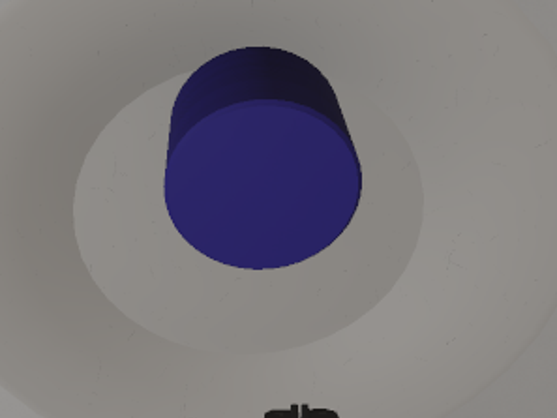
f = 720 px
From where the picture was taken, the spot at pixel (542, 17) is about 177 millimetres away.
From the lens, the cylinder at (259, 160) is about 147 millimetres away.
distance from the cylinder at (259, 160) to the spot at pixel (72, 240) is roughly 73 millimetres
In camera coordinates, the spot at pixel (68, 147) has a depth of 176 millimetres.
